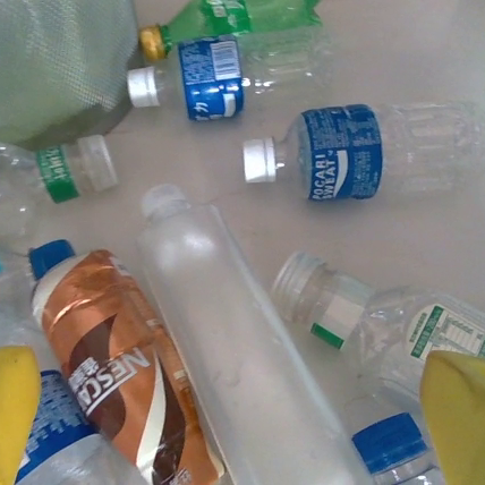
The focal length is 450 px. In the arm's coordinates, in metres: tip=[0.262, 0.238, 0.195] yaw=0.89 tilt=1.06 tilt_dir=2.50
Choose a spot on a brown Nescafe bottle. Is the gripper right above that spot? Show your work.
Brown Nescafe bottle: at (132, 376)
Going straight down, the gripper lands at: (249, 446)
Error right in the picture ≈ -0.057 m
Error up in the picture ≈ 0.030 m
Picture right, in the arm's axes = (cos(yaw), sin(yaw)) = (cos(0.89), sin(0.89)) = (0.629, 0.777)
Picture up, in the arm's axes = (-sin(yaw), cos(yaw)) = (-0.777, 0.629)
Move = error right × picture right + error up × picture up = -0.057 × (0.629, 0.777) + 0.030 × (-0.777, 0.629) = (-0.059, -0.025) m
Goal = tip + move = (0.262, 0.238) + (-0.059, -0.025) = (0.203, 0.213) m
Distance to move = √((-0.059)² + (-0.025)²) = 0.064 m
Lined up (within 0.02 m)? 0.064 ≥ 0.02, so no
